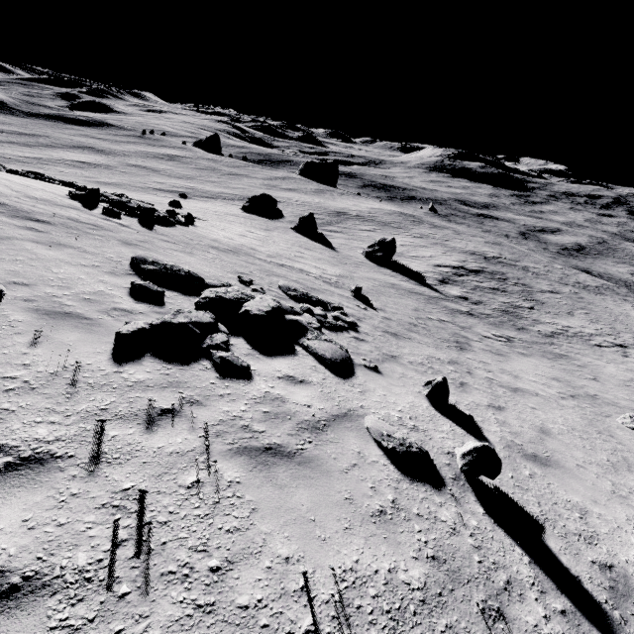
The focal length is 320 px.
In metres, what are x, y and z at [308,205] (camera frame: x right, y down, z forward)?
(-1.35, -17.86, 50.81)

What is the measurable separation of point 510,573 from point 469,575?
0.68 m

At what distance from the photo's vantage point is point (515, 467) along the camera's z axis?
19.7ft

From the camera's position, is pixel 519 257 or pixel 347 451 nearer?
pixel 347 451

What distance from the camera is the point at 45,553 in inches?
92.0

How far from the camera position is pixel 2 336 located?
428 centimetres

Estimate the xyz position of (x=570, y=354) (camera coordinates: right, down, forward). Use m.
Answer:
(13.84, 2.03, 17.33)

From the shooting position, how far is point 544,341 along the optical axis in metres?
18.3

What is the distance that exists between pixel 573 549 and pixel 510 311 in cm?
2106

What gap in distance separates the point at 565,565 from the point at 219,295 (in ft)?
24.7

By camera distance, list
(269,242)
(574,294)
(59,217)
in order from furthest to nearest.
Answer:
(574,294)
(269,242)
(59,217)

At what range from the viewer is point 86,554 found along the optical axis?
7.91 ft

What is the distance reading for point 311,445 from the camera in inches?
172

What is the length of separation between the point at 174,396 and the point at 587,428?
11.2 meters

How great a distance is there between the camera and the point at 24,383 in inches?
145

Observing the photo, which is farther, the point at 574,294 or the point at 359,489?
the point at 574,294

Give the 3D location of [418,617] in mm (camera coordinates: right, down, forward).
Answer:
(925, 2740, 2889)

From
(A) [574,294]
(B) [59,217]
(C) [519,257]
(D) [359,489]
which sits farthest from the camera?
(C) [519,257]

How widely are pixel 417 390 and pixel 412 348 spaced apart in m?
3.40

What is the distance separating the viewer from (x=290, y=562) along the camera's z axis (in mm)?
2887

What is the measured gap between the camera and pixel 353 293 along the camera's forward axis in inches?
617

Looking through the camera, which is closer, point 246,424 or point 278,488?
point 278,488

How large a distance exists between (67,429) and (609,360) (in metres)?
24.4
